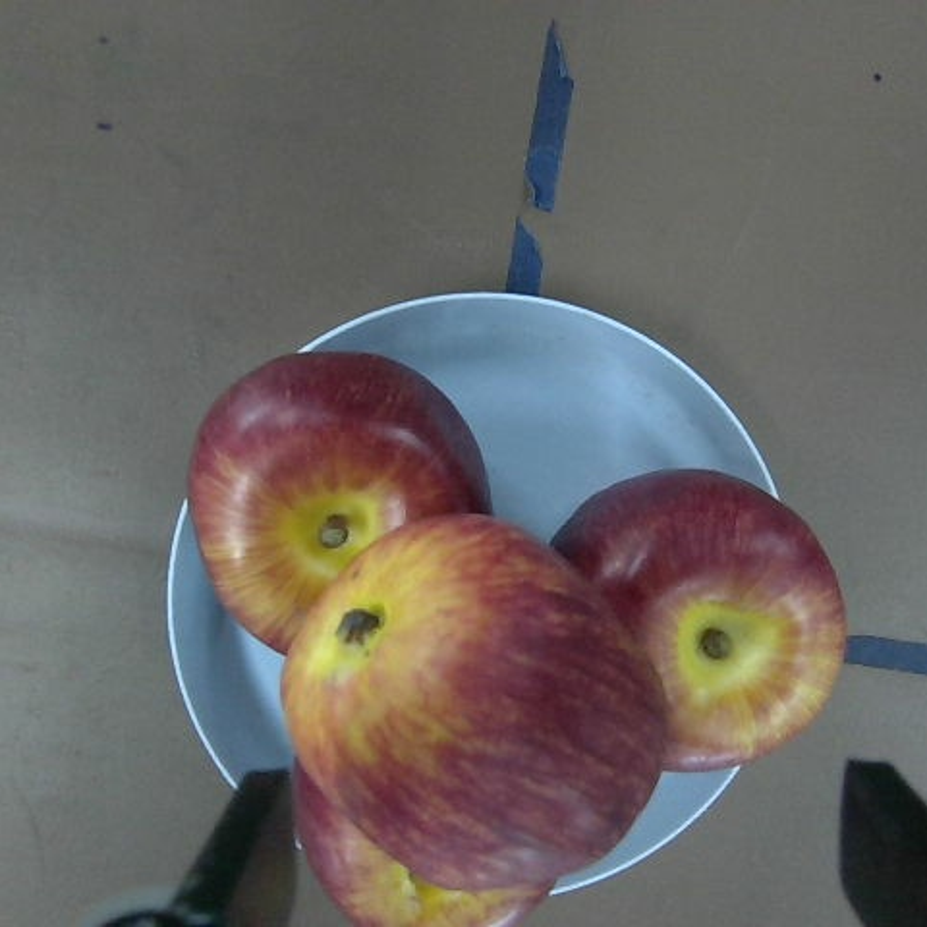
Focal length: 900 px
1. Identify the one nearer the gripper fingertips: the plate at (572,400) or the apple at (709,568).
The nearer one: the apple.
